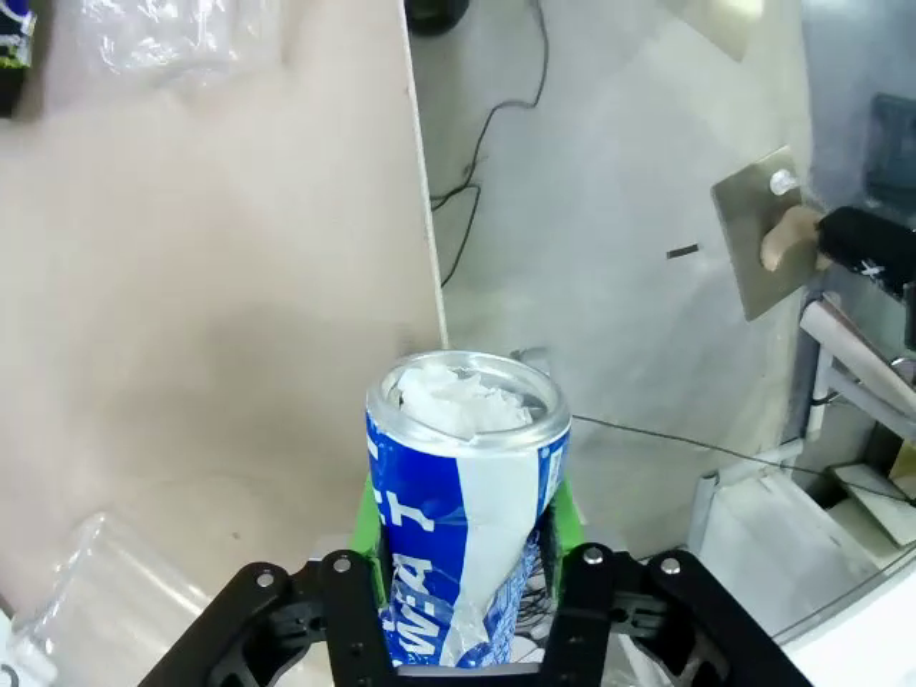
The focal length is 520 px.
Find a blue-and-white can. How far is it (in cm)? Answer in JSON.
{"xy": [463, 501], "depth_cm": 11.3}
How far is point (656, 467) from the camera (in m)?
1.329
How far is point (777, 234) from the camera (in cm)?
107.4
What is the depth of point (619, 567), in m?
0.104
